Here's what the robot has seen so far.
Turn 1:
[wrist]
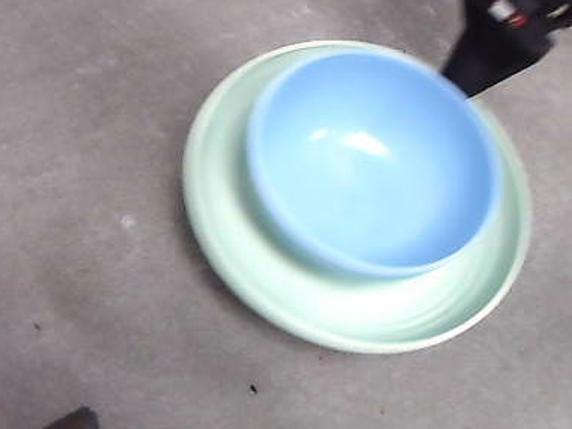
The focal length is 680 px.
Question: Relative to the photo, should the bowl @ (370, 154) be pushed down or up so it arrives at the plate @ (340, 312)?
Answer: down

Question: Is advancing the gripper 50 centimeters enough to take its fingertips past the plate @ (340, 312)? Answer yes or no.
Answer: yes

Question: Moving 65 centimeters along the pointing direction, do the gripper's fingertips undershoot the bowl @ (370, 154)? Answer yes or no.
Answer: no

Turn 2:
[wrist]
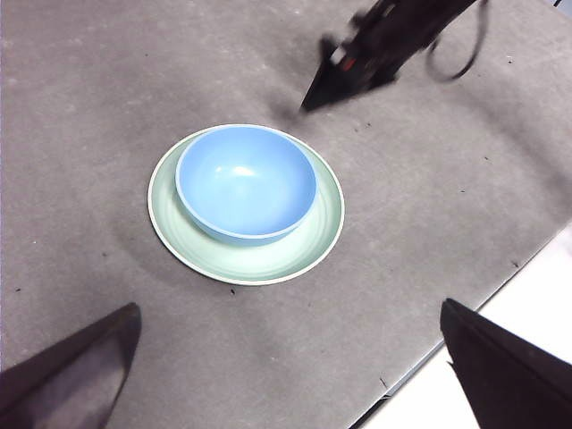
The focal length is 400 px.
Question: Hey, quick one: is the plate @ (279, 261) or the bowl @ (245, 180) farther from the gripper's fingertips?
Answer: the bowl

